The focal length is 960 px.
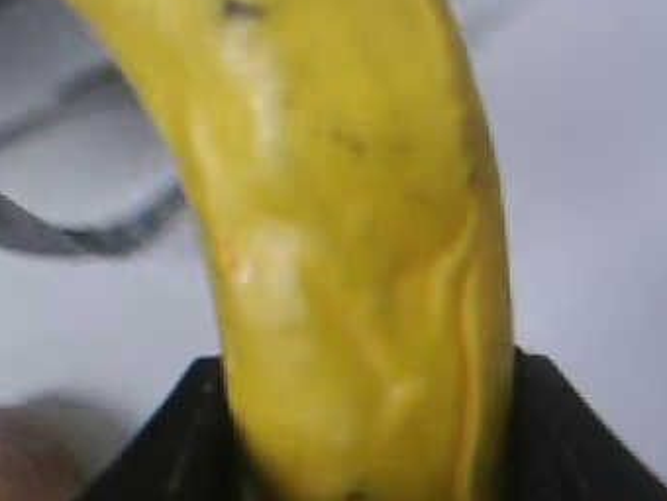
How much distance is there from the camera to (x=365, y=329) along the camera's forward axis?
0.092 metres

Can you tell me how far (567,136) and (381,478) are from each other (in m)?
0.289

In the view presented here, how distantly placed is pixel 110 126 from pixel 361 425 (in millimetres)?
309

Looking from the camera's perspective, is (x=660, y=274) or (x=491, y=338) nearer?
(x=491, y=338)

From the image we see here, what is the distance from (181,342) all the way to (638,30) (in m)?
0.212

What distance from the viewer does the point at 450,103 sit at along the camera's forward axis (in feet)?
0.311

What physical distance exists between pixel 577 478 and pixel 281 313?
3.1cm

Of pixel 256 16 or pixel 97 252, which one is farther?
pixel 97 252

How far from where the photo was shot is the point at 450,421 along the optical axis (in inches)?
3.72

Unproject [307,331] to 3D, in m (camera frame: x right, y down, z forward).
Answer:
(-0.003, 0.008, 0.092)

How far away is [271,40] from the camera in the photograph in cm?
9.0

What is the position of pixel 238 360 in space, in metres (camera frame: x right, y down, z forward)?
(-0.009, 0.011, 0.097)

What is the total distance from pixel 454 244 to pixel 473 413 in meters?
0.017

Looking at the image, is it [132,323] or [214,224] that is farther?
[132,323]

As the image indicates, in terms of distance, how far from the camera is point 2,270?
14.69 inches

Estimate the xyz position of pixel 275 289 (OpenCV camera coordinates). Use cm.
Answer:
(-0.6, 0.4, 9.3)

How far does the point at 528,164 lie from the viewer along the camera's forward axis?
361mm

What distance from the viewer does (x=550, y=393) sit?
10.3 centimetres

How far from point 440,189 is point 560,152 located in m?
0.280

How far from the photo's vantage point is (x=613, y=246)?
35.2cm

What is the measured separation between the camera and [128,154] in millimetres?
378
